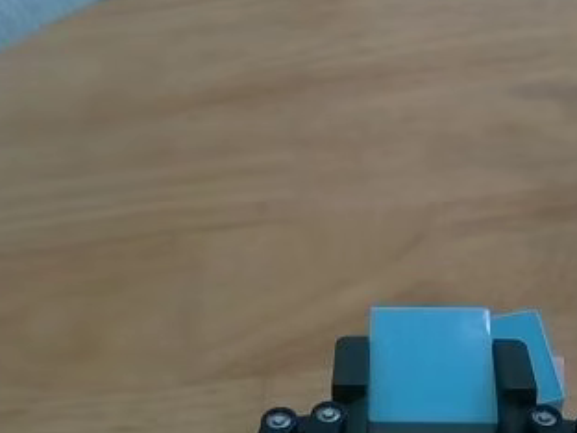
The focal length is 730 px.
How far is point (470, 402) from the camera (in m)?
0.163
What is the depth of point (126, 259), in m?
0.334
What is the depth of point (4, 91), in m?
0.422
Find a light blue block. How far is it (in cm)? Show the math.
Position in the image: (433, 389)
Opposite edges: (370, 388), (494, 388)
Apparent size = 494 - 370 = 124 px
Actual size ≈ 2.8 cm
Depth = focal length * actual size / apparent size = 730 * 2.8 / 124 = 16.5 cm
